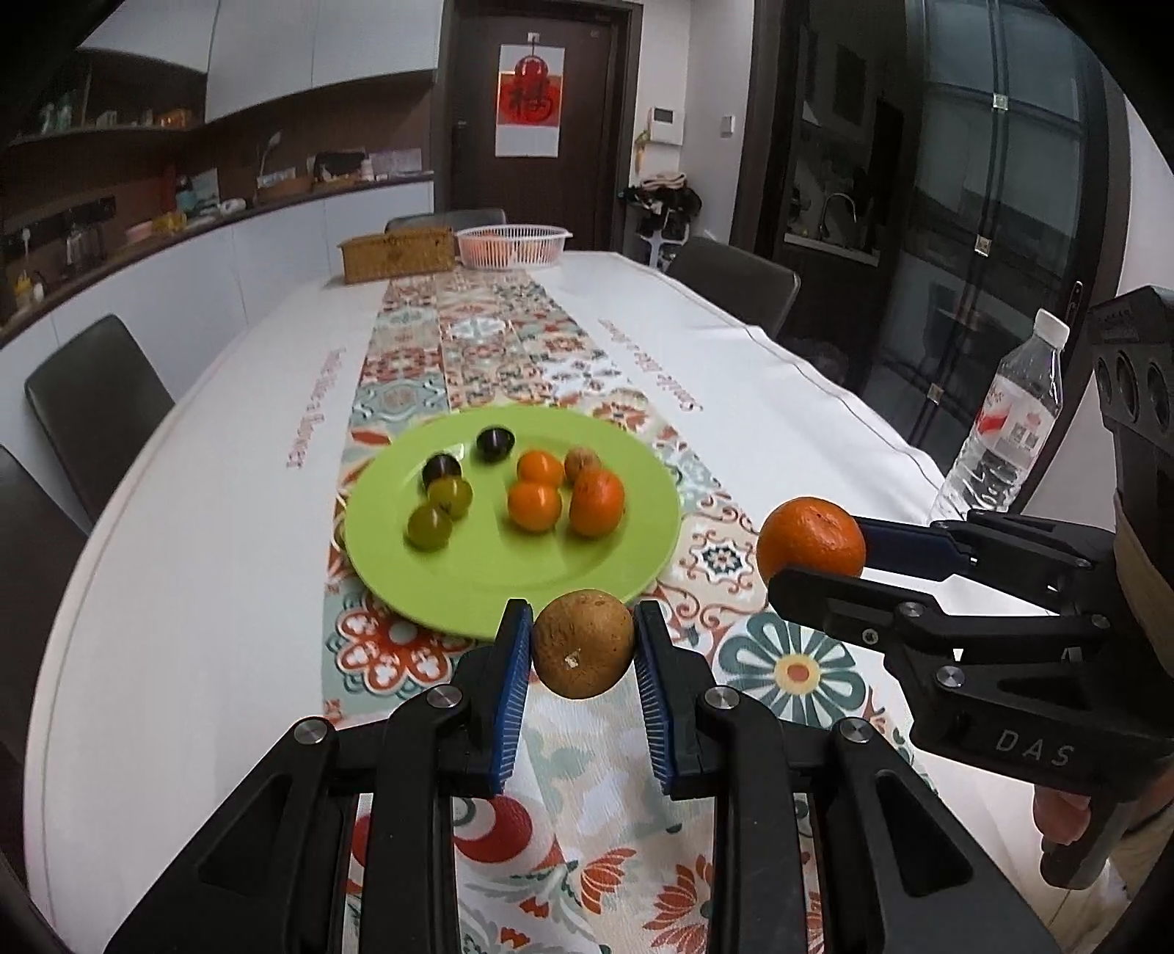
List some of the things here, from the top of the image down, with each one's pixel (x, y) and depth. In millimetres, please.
black chair: [457, 220]; 1064 mm
white plastic basket: [505, 246]; 869 mm
brown woven basket: [398, 253]; 818 mm
black chair: [753, 290]; 695 mm
dark purple tomato: [494, 444]; 328 mm
orange tomato: [537, 466]; 294 mm
green tomato: [452, 494]; 276 mm
orange tomato: [535, 507]; 272 mm
orange tomato: [596, 508]; 264 mm
green tomato: [428, 528]; 257 mm
green plate: [464, 588]; 243 mm

